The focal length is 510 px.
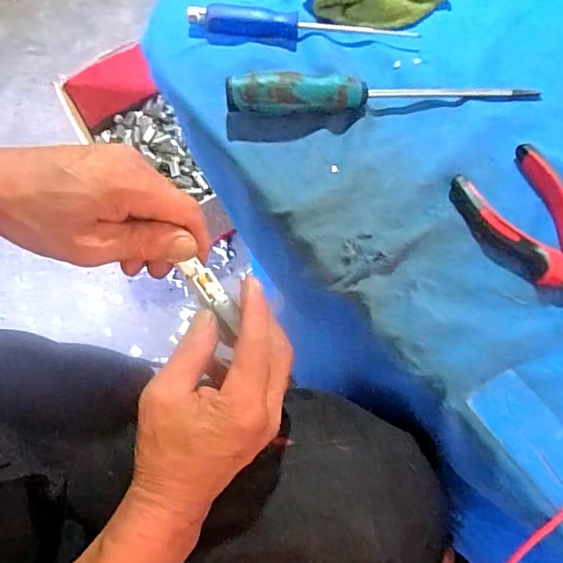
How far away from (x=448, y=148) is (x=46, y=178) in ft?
0.943

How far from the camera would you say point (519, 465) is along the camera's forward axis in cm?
31.6

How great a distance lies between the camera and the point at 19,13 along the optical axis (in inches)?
51.69

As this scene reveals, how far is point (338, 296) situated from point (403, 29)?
0.809ft

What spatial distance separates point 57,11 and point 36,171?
1266 mm

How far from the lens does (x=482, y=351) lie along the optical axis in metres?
0.341

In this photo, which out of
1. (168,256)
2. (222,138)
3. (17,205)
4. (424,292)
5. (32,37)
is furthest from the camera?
(32,37)

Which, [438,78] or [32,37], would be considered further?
[32,37]

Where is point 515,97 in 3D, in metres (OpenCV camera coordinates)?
(0.187, -0.145, 0.424)

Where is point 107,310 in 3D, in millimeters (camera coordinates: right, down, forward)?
(-359, 62, 1038)

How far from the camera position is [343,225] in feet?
1.254

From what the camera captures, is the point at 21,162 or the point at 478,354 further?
the point at 478,354

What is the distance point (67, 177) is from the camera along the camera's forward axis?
0.930 feet

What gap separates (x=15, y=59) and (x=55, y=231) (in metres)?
1.223

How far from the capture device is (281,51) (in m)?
0.445

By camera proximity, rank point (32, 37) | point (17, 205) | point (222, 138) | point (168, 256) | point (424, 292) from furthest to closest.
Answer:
point (32, 37)
point (222, 138)
point (424, 292)
point (168, 256)
point (17, 205)

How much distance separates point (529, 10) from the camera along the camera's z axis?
466 millimetres

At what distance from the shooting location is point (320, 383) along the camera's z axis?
0.418 meters

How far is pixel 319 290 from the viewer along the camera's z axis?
38.6cm

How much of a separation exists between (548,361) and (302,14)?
34.3 centimetres

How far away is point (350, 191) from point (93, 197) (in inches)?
7.55

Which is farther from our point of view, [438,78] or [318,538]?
[438,78]

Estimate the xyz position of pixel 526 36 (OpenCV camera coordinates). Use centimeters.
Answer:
(20.9, -20.7, 45.7)
